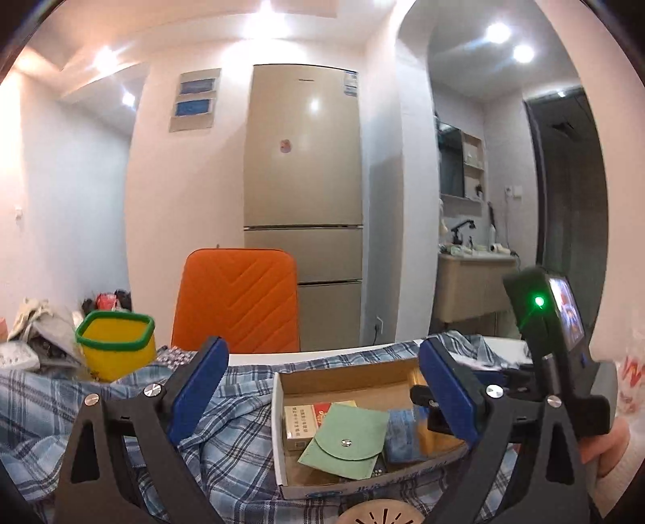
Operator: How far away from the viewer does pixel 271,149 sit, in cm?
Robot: Close to 94.6 cm.
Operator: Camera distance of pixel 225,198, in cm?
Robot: 140.6 cm from the camera.
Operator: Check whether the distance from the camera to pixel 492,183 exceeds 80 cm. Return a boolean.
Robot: True
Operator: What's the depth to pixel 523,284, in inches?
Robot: It's roughly 4.2 in from the lens.
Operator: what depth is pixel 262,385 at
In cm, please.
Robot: Pixel 262,385 sits about 33.4 cm away.
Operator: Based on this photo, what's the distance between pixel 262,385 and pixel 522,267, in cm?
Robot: The distance is about 206.5 cm.
